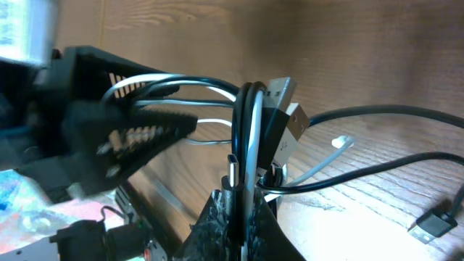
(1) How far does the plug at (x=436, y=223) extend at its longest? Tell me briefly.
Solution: About 1.0 inches, I think.
